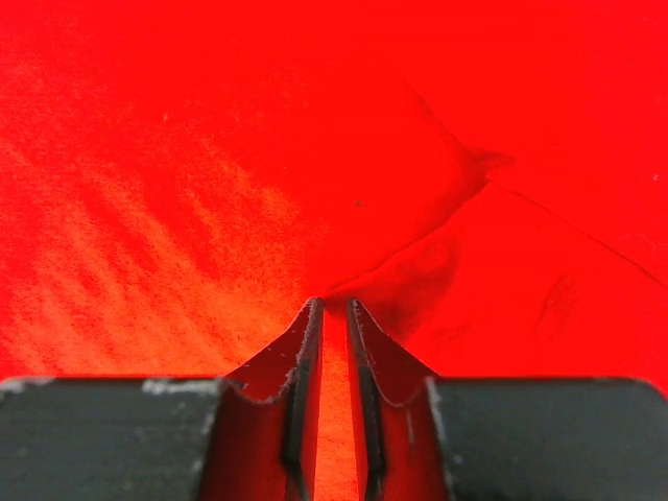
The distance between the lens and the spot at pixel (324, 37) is 12.0 cm.
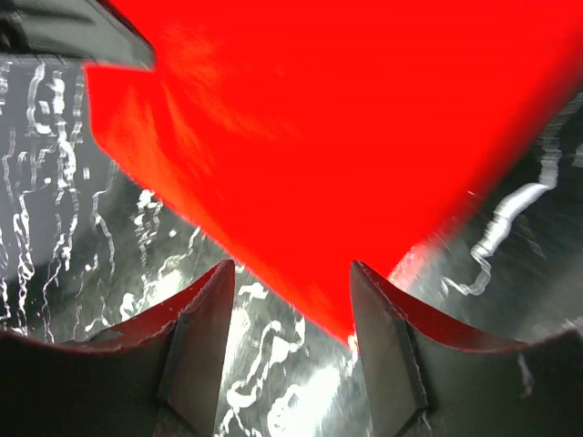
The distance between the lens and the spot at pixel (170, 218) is 27.9 cm.
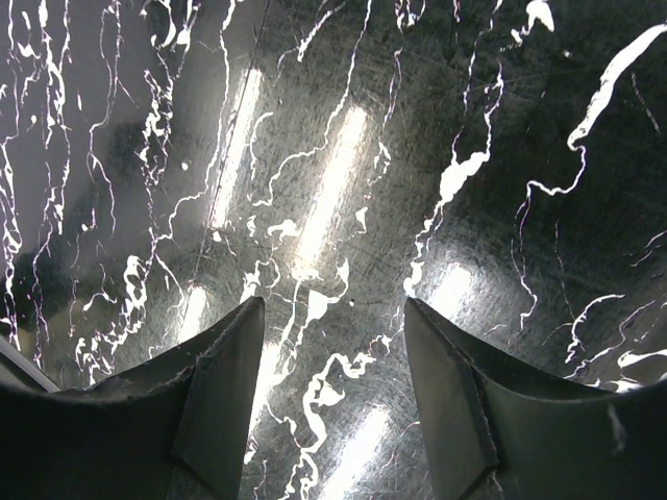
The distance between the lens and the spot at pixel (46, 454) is 4.4 cm.
